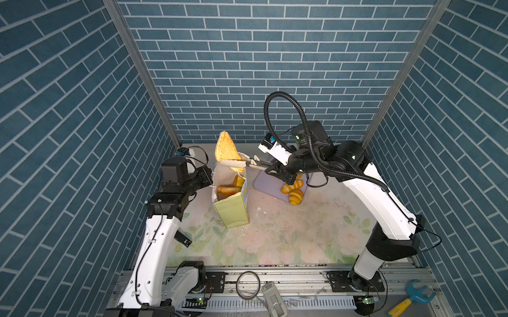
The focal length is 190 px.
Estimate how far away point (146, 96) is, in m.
0.964
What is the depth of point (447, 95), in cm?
71.5
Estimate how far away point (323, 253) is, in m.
0.825
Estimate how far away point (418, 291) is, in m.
0.721
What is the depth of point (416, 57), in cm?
85.2
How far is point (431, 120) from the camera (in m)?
0.779
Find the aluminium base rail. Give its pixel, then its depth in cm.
(299, 288), 73.9 cm
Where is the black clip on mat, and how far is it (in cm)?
(179, 236), 84.1 cm
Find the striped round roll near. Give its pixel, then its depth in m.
(295, 196), 0.951 m
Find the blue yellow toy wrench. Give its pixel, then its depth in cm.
(418, 295), 70.5 cm
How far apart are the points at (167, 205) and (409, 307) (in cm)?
88.1
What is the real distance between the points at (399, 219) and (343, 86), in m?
0.772
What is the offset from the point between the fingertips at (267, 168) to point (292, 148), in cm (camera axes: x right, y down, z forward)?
7.1, -6.0, -5.8
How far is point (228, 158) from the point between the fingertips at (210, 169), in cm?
13.4
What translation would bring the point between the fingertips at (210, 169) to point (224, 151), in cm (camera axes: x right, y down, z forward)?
7.5, -6.5, -10.3
